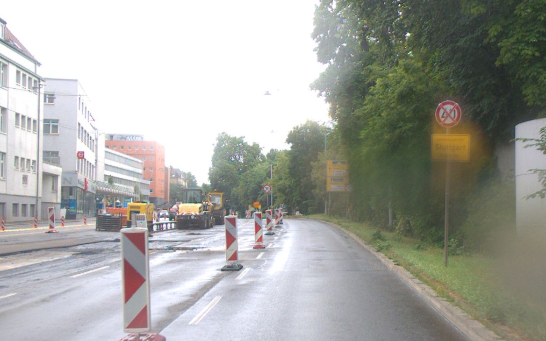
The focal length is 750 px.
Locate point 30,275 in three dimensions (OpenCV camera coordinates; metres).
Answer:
(-5.30, 2.21, 16.93)

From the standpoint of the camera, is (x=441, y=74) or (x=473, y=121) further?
(x=441, y=74)

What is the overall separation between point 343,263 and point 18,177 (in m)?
57.5

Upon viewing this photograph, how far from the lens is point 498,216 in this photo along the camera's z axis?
23941mm

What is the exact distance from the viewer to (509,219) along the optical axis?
23.9 metres

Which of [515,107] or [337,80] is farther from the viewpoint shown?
[337,80]

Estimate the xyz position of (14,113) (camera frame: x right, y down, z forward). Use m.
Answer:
(-23.15, -4.82, 70.08)

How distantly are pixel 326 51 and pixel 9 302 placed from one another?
57.9 meters

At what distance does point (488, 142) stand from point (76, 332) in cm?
2243

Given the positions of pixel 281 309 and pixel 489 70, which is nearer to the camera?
pixel 281 309

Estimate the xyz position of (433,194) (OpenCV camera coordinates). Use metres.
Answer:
(6.20, 0.86, 28.78)

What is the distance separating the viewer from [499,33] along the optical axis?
23.0 m

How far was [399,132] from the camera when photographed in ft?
95.9

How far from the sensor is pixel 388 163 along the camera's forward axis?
30549 millimetres

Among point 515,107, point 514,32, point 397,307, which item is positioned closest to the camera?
point 397,307

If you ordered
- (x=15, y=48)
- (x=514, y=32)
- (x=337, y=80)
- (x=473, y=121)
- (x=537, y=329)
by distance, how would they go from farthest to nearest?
(x=15, y=48)
(x=337, y=80)
(x=473, y=121)
(x=514, y=32)
(x=537, y=329)

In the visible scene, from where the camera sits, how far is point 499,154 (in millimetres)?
27158

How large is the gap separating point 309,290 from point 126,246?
5.76 meters

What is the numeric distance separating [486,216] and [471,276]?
11124 mm

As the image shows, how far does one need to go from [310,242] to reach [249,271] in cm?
1270

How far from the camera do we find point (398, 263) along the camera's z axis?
17967 millimetres

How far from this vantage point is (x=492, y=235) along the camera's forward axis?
948 inches

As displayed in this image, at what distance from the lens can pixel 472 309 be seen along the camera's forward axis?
32.2 ft
